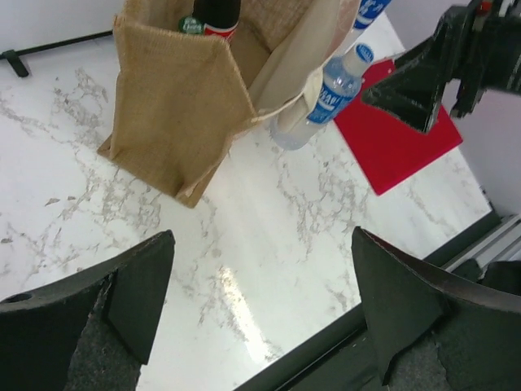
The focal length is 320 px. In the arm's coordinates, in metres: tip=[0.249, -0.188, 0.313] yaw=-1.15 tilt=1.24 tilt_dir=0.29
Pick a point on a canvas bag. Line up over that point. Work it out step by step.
Canvas bag: pixel (185, 101)
Going straight down, the gripper lands at: (181, 282)
Error right in the image: about -0.030 m
Error up in the image: about 0.148 m
Image right, in the arm's axes = (cos(yaw), sin(yaw)) = (cos(-1.15), sin(-1.15)) = (0.408, -0.913)
Image up, in the arm's axes = (-sin(yaw), cos(yaw)) = (0.913, 0.408)
Move = error right * image right + error up * image up = -0.030 * (0.408, -0.913) + 0.148 * (0.913, 0.408) = (0.123, 0.088) m
New position = tip + move = (0.249, -0.188) + (0.123, 0.088) = (0.372, -0.100) m
Length of the move = sqrt(0.123^2 + 0.088^2) = 0.151 m
Lined up before the move (within 0.02 m)? 0.151 >= 0.02, so no
